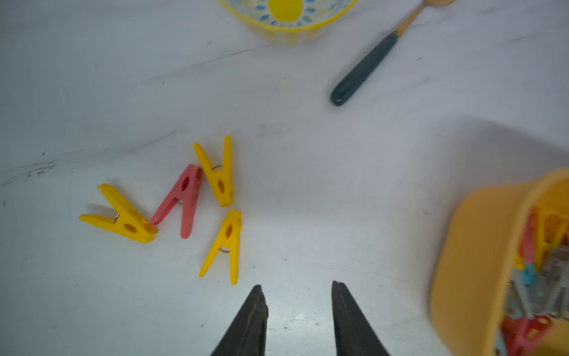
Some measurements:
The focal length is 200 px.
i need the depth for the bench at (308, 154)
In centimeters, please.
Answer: 17.9 cm
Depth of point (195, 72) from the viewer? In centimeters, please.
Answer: 17.5 cm
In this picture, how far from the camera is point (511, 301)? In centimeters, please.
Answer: 17.2 cm
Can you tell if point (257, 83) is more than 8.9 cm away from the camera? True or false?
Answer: true
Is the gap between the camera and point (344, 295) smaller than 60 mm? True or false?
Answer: false
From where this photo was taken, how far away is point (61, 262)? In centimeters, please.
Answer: 15.9 cm
